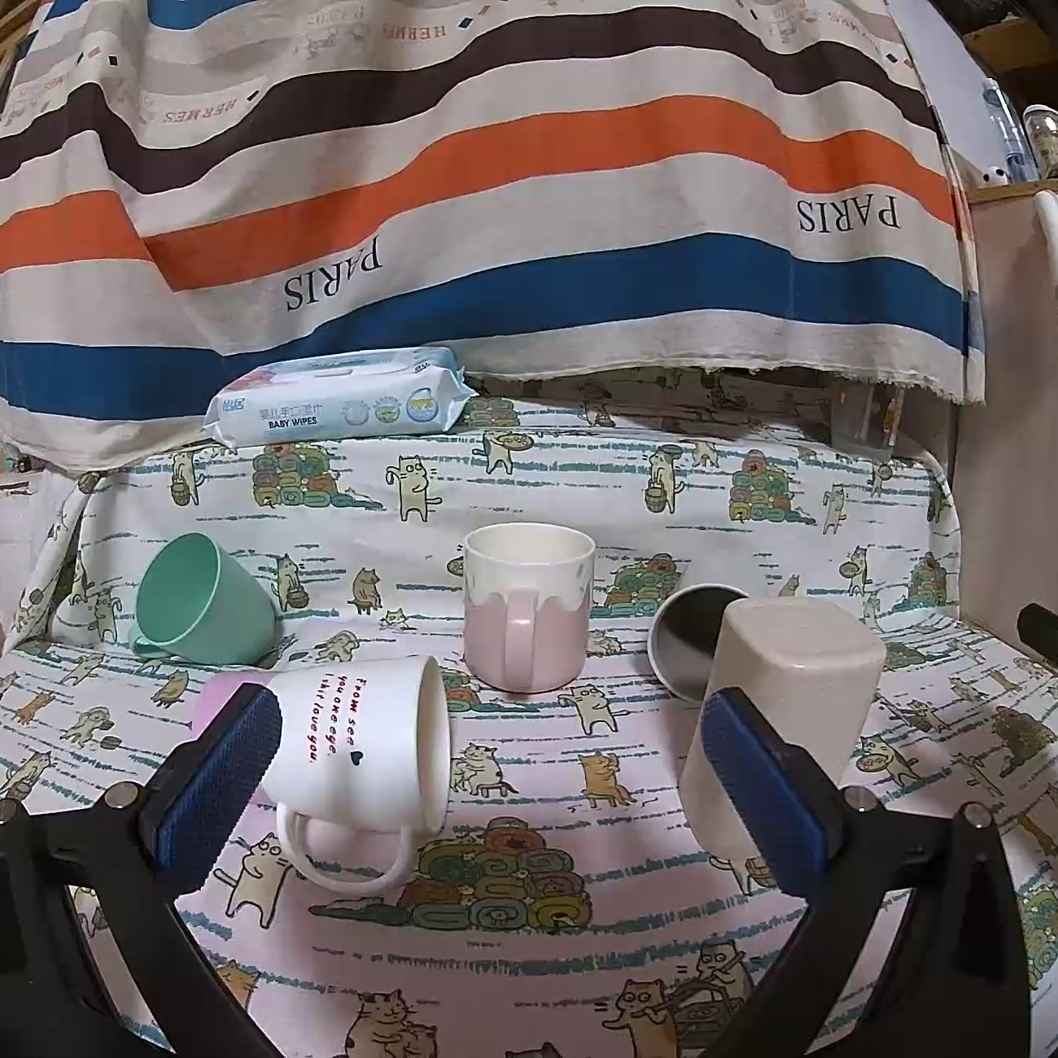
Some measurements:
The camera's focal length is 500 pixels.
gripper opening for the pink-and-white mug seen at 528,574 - 7.7 cm.
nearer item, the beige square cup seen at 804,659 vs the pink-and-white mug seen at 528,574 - The beige square cup.
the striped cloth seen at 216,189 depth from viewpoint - 31.2 cm.
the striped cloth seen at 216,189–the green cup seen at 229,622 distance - 37.6 cm.
